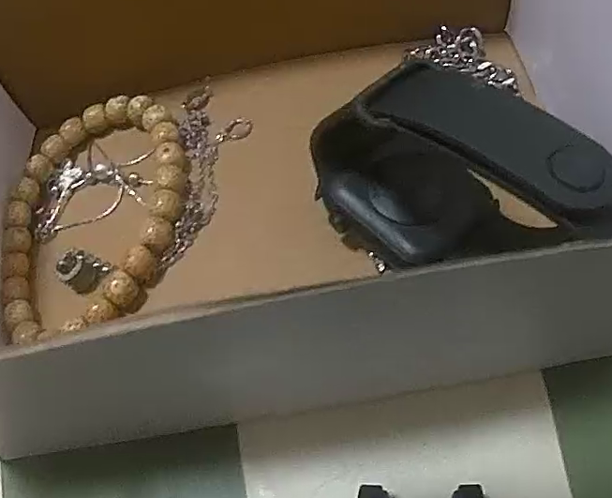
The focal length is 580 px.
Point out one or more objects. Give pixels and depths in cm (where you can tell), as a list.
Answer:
- wooden bead bracelet [22,203]
- open white cardboard box [261,362]: 9.6 cm
- black watch [468,174]

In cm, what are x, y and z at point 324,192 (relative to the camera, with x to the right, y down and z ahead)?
(0.5, -1.5, 14.9)

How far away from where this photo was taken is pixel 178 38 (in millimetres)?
176

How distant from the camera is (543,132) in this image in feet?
0.327

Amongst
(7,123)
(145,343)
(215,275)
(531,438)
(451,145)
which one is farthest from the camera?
(7,123)

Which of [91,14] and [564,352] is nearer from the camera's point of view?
[564,352]

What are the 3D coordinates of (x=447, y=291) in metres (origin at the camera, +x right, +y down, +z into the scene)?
(0.019, 0.006, 0.077)

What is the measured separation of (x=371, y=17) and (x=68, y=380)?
0.467ft

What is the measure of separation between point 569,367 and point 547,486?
3.1 centimetres

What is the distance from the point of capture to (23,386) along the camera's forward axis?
3.58 inches

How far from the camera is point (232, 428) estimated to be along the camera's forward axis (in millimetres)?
139

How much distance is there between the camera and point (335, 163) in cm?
14.5

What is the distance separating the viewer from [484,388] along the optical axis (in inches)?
5.20

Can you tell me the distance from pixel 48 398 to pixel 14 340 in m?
0.067

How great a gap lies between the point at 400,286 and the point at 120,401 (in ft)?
0.211

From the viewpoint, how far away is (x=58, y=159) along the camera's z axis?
0.187 meters

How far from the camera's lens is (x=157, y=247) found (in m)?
0.162

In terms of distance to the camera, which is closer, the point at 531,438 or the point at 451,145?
the point at 451,145
